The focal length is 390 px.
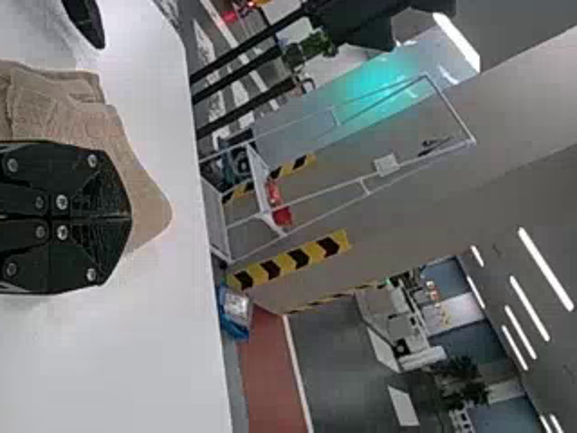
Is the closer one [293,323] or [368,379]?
[293,323]

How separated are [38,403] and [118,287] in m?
0.137

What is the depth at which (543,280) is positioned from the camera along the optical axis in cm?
605.3

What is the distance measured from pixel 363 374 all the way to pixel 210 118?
3.645 m

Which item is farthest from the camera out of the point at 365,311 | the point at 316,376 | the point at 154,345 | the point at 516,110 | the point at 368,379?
the point at 365,311

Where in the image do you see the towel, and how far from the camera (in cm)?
(54, 103), 36.4 cm

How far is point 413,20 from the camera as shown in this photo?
6.897 meters

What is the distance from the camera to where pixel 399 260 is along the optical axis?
8.618 feet

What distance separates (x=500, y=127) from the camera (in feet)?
6.982

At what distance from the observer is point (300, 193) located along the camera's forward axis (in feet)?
8.149

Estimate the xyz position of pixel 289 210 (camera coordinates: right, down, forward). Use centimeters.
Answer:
(0.1, -3.6, 224.5)

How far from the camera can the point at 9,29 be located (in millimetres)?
403

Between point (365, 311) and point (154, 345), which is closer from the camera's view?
point (154, 345)

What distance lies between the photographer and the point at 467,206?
223.0 cm

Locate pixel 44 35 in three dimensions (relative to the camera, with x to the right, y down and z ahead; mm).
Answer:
(-297, -221, 452)

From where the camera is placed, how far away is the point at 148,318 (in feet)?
1.382

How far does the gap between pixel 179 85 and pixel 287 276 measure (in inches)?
72.23

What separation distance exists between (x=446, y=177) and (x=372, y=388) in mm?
3816
